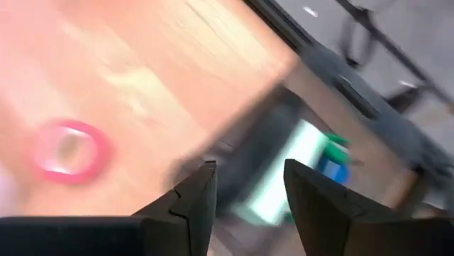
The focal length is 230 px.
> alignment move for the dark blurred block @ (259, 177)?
0.7 inches to the right / 2.2 inches down
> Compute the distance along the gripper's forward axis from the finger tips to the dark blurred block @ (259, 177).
around 3.1 inches
